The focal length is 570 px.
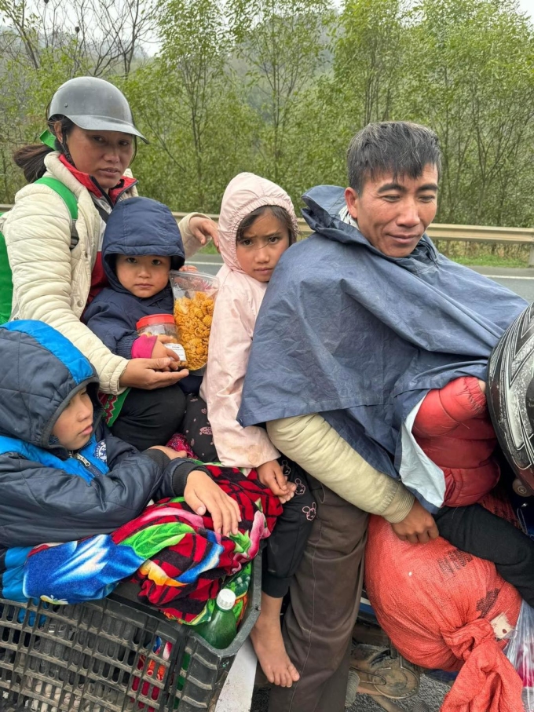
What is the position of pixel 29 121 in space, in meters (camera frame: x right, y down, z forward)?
(-5.74, -5.68, 13.72)

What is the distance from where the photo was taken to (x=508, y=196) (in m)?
15.5

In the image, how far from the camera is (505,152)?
14.9 m

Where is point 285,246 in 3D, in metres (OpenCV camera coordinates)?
(0.07, -0.42, 2.17)

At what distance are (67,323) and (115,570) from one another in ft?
3.12

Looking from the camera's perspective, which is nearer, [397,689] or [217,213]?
[397,689]

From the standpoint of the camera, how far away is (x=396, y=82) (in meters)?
14.2

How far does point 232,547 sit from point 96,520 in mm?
366

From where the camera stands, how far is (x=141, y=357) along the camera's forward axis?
2.04 meters

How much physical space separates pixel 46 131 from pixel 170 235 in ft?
2.72

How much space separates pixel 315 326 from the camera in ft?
5.54

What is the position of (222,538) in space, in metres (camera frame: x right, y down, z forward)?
(-0.12, 0.50, 1.54)

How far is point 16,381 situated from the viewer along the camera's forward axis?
157 cm

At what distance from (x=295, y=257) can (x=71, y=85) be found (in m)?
1.36

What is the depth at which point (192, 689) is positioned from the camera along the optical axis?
4.55 feet

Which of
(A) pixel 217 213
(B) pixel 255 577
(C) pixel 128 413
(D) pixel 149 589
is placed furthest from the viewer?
(A) pixel 217 213

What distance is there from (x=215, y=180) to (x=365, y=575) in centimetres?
1390

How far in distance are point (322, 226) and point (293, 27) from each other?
1375 cm

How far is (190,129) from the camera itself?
14.2 m

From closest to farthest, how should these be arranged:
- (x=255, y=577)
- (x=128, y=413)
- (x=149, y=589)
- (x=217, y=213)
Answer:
(x=149, y=589), (x=255, y=577), (x=128, y=413), (x=217, y=213)

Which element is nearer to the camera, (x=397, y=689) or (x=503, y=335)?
(x=503, y=335)

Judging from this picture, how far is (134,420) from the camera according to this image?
6.64ft
